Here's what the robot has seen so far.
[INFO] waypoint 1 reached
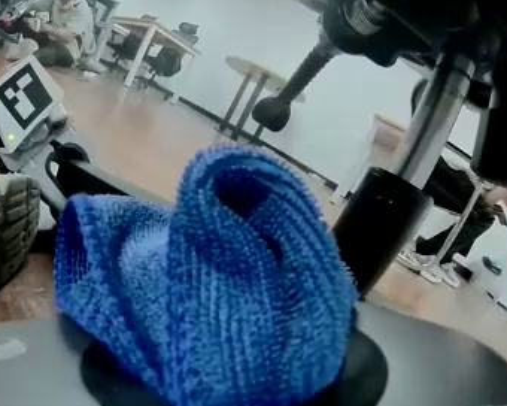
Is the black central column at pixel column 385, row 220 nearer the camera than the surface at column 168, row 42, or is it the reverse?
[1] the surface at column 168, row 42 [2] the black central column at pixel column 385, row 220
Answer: 2
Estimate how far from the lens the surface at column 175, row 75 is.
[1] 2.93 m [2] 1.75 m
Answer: 1
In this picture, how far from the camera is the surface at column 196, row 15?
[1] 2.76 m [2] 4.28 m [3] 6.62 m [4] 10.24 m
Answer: 1
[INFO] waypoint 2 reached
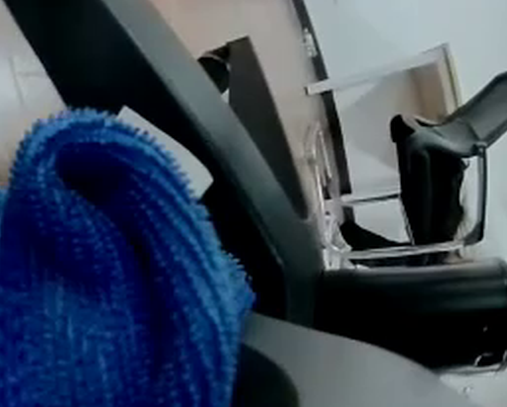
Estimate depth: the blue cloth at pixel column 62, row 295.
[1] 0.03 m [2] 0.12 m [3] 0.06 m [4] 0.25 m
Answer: 3
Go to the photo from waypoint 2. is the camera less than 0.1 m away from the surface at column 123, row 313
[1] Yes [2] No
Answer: 1
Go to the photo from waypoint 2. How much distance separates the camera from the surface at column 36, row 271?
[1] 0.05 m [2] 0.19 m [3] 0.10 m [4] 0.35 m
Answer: 1
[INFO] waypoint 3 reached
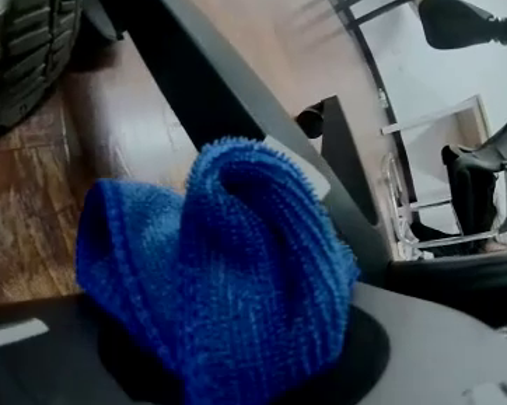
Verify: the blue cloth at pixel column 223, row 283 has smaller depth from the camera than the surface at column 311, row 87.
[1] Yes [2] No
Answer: 1
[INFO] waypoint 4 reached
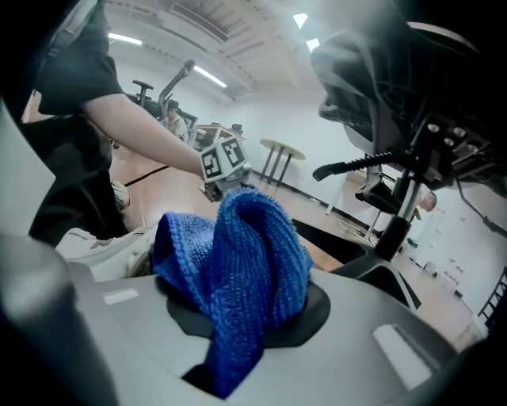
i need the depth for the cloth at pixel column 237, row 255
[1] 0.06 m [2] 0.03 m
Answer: 1
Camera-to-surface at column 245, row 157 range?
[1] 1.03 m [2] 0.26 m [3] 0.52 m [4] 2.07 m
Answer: 2
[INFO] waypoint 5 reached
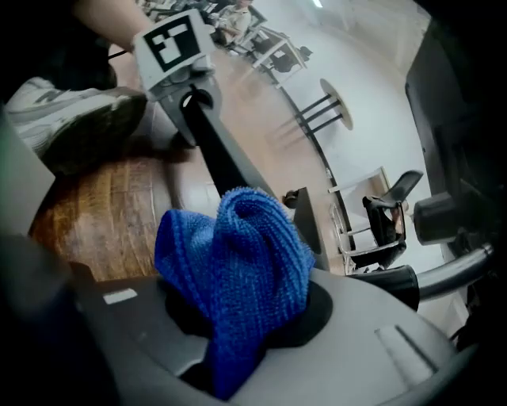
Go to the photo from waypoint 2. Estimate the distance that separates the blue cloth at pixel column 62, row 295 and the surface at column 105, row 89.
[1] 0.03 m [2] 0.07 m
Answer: 2
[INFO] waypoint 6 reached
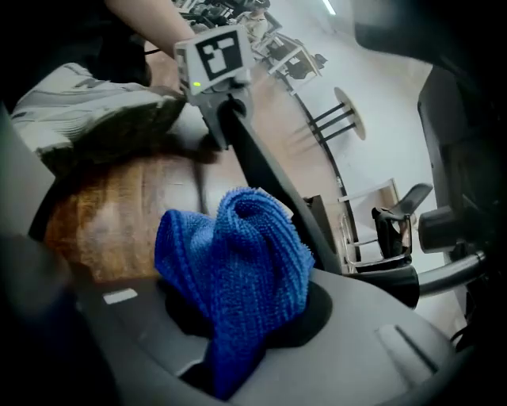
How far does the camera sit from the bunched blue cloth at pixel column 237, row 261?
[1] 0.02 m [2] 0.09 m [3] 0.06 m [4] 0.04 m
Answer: 3
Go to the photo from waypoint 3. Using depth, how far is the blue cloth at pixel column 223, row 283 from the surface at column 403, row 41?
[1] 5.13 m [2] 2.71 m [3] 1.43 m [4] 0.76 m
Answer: 2
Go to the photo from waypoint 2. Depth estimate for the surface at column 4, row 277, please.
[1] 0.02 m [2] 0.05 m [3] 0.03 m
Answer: 2
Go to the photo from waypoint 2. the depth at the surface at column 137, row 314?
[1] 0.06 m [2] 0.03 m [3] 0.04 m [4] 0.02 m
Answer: 1
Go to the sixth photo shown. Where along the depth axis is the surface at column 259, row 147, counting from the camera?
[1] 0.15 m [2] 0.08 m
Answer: 1
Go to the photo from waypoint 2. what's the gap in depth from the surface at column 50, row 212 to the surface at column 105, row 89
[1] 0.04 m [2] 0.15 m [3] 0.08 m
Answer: 1
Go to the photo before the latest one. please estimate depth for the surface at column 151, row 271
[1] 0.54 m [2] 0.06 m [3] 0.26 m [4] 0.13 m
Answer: 4
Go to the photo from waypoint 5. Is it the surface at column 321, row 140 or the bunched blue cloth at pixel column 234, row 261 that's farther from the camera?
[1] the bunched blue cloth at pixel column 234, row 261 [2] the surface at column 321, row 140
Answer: 2
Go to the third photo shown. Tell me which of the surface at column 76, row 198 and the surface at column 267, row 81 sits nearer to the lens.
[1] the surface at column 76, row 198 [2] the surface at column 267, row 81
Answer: 1
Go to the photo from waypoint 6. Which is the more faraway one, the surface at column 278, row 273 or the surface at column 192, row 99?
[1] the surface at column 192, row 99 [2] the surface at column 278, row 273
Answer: 1
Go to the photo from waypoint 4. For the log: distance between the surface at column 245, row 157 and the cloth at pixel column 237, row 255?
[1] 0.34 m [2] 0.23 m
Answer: 2
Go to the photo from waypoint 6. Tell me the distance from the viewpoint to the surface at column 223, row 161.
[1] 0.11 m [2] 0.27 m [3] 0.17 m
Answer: 2
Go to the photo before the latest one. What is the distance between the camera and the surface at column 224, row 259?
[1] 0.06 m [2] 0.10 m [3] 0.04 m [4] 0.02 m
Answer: 1
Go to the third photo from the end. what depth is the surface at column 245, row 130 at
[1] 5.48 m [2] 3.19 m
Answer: 2
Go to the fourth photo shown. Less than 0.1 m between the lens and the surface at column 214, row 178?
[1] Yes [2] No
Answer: 2
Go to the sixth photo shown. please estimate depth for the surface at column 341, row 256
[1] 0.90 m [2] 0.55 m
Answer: 1
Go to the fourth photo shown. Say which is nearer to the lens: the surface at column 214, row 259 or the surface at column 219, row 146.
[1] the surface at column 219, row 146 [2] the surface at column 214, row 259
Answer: 2
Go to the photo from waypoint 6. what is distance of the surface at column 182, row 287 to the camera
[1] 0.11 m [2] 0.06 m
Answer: 2
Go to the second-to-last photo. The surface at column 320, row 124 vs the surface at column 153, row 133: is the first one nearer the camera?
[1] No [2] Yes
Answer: 1
